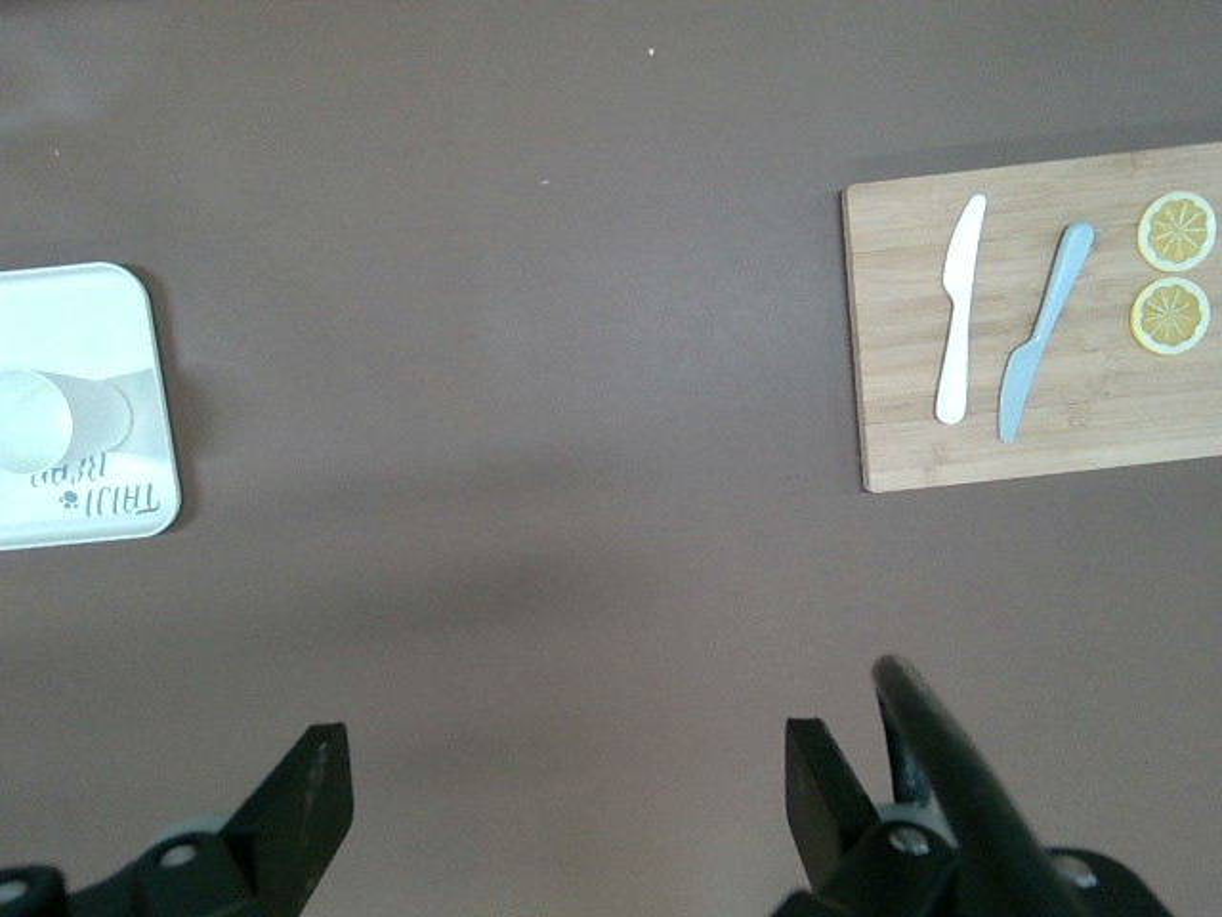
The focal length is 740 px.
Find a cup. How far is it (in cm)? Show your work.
Location: (60, 417)
Endpoints: (65, 377), (65, 463)
Apparent span = 463 - 377 = 86 px
True span ≈ 6.2 cm
Depth = focal length * true span / apparent span = 740 * 6.2 / 86 = 53.3 cm
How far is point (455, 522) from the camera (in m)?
0.601
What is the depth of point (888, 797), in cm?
61.6
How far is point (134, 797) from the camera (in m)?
0.631
